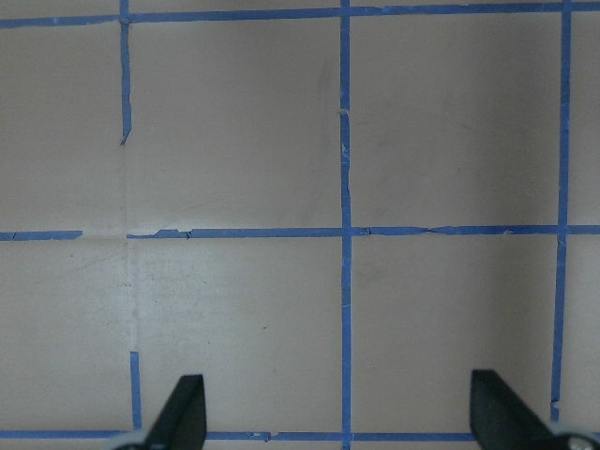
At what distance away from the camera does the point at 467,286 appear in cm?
49.0

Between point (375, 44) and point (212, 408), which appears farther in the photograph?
point (212, 408)

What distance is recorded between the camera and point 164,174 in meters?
0.492

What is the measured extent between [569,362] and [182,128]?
20.11 inches

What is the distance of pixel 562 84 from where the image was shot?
1.543 ft

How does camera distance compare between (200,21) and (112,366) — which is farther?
(112,366)

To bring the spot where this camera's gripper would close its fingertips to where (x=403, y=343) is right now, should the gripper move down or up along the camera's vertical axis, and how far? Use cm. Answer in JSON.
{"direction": "down", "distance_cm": 7.8}

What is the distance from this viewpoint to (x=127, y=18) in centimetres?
48.0

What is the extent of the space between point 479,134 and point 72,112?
45.4 cm

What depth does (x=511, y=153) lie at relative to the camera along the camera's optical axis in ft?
1.567

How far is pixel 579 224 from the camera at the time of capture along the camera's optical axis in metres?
0.481

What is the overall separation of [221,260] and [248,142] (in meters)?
0.137

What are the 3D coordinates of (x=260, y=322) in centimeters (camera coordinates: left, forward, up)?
(4.8, 50.1, -11.1)

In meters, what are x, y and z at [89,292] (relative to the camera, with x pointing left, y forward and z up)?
(0.246, 0.505, -0.078)

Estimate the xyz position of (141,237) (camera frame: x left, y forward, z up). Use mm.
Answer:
(184, 498, -14)

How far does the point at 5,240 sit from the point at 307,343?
1.213ft

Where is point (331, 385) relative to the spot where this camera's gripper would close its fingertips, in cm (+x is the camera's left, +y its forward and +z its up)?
(-2.2, 34.4, -12.8)

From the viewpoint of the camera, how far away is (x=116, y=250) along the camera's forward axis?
1.642ft

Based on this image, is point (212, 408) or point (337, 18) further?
point (212, 408)

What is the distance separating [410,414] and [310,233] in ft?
0.785

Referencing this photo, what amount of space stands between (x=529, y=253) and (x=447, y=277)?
9.4cm

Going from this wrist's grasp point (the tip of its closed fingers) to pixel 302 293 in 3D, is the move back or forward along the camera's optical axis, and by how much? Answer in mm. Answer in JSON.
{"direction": "forward", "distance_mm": 337}

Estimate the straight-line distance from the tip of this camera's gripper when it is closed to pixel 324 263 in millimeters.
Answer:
334

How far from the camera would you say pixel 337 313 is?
498 millimetres

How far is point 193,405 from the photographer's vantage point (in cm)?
13.1
